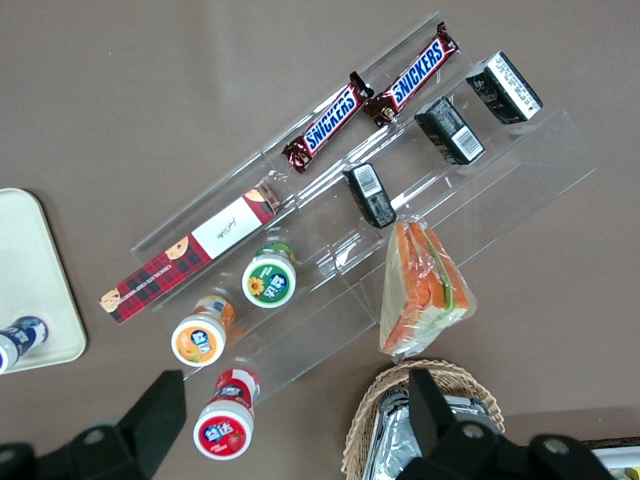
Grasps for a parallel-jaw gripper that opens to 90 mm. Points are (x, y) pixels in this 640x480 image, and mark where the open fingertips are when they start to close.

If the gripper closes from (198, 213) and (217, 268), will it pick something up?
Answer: Yes

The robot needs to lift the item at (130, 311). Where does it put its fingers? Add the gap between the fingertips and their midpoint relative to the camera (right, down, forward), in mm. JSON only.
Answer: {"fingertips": [[187, 225], [219, 266]], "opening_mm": 64, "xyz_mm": [-150, 7, 478]}

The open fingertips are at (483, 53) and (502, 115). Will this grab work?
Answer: No

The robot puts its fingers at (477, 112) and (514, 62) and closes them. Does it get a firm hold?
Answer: Yes

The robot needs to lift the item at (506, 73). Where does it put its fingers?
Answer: [[478, 114], [522, 71]]

